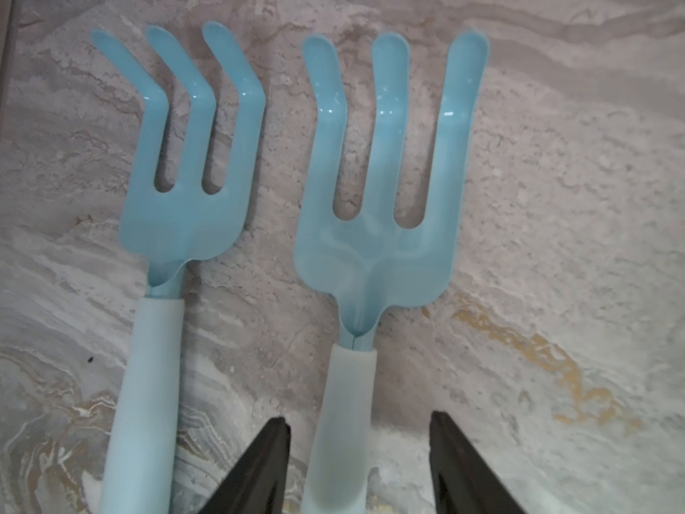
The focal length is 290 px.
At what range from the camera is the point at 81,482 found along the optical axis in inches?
5.76

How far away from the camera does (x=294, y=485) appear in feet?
0.396

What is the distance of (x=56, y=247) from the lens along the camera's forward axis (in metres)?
0.164

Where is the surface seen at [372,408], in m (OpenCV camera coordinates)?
(0.012, 0.058, 0.116)

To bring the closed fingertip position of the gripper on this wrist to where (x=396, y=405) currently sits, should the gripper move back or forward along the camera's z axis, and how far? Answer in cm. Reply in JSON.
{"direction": "forward", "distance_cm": 2.0}

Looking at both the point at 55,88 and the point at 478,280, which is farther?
the point at 55,88

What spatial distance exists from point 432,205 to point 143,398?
0.452ft

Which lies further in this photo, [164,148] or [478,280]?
[164,148]

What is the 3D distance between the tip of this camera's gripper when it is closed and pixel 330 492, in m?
0.025

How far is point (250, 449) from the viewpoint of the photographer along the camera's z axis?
77mm

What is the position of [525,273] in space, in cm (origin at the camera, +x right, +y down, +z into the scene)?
(7.0, 0.6, 10.7)

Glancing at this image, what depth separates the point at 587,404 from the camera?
9.8 centimetres

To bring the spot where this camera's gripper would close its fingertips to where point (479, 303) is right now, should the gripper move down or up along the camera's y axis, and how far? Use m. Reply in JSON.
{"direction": "up", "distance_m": 0.035}

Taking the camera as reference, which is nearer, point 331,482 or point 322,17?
point 331,482

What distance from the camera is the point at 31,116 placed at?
17.7 cm

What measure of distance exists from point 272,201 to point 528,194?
0.108m

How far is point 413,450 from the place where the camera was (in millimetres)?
111

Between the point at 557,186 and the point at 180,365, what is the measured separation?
17.8cm

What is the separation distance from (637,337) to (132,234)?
21.1cm

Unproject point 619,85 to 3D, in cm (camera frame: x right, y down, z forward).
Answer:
(10.5, -6.1, 10.4)

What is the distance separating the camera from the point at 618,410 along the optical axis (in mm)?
96

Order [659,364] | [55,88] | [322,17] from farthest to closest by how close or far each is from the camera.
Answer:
[55,88] → [322,17] → [659,364]

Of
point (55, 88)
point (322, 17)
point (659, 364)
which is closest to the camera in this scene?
point (659, 364)

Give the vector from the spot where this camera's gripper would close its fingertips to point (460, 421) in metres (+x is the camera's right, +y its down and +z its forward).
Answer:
(0.040, 0.008, 0.013)

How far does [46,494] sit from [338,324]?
172 millimetres

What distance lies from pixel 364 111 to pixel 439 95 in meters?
0.032

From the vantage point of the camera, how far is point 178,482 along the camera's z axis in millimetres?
134
